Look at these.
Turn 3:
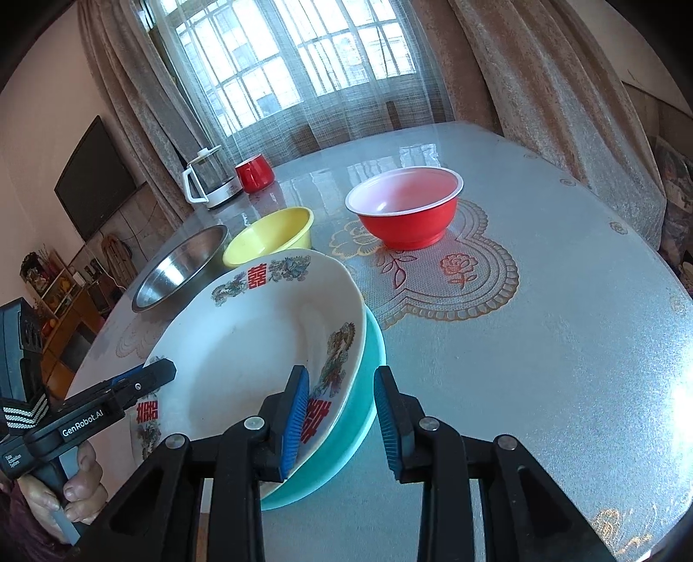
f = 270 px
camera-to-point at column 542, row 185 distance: 25.9 centimeters
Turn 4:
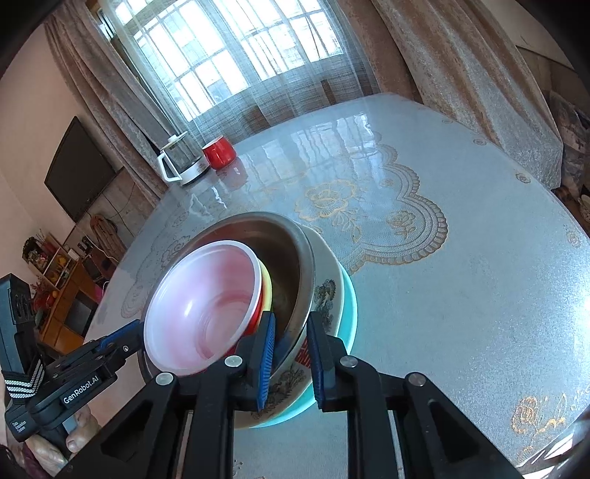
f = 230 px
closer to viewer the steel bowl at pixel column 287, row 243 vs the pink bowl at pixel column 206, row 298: The steel bowl
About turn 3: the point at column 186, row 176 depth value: 58.7 centimeters
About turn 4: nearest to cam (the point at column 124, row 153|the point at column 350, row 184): The point at column 350, row 184
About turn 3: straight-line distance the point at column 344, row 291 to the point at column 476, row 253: 13.8 centimeters
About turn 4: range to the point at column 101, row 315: 41.0 centimeters
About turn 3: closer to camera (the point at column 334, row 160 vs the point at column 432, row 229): The point at column 432, row 229
